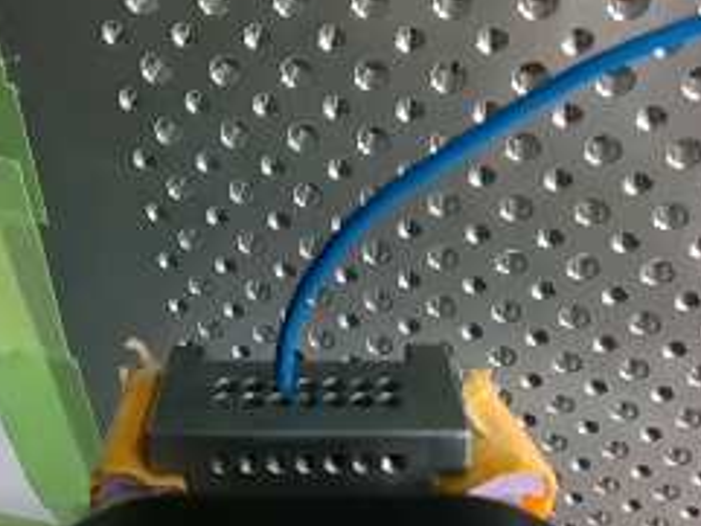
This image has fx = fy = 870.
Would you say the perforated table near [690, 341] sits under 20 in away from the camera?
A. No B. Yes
B
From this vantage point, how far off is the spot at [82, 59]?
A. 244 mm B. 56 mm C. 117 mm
A
